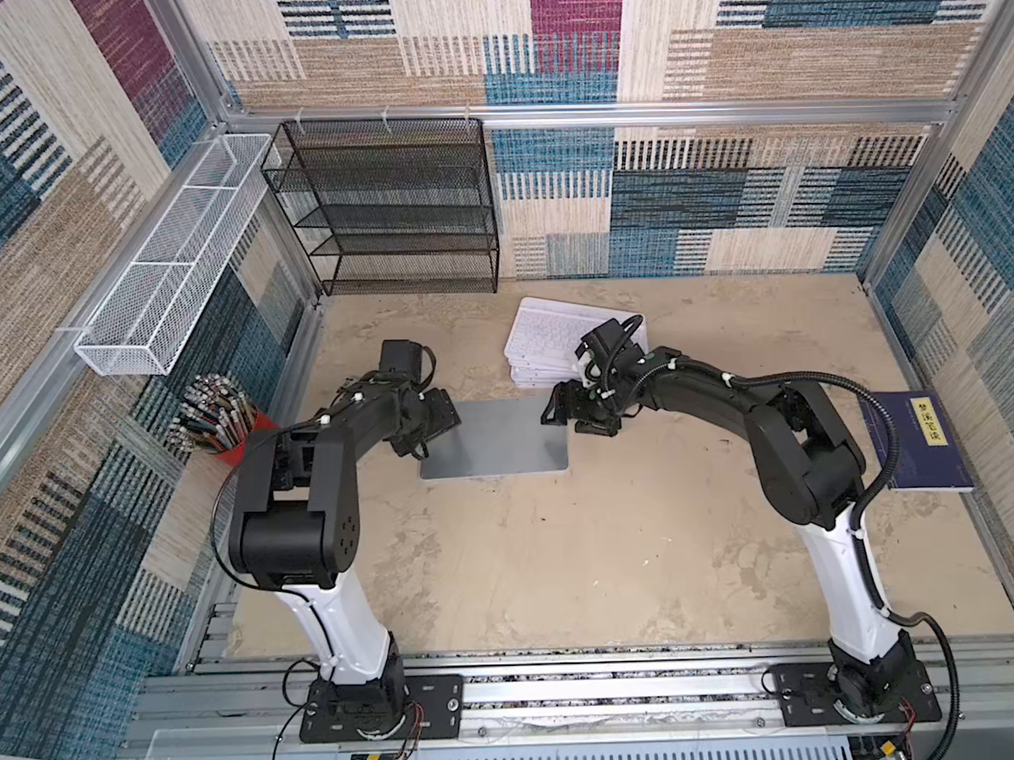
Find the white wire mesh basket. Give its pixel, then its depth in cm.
(151, 308), 73.4 cm
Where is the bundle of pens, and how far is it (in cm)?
(216, 413), 83.4 cm
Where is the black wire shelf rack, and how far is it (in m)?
(375, 205), 1.120 m
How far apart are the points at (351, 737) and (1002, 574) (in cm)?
96.3
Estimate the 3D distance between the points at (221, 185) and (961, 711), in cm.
126.3
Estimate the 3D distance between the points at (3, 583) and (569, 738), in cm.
64.1
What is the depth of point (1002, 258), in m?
0.894
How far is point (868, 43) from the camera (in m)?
0.892
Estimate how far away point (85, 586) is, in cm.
68.7
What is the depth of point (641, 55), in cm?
89.8
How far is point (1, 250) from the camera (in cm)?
58.7
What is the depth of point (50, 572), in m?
0.641
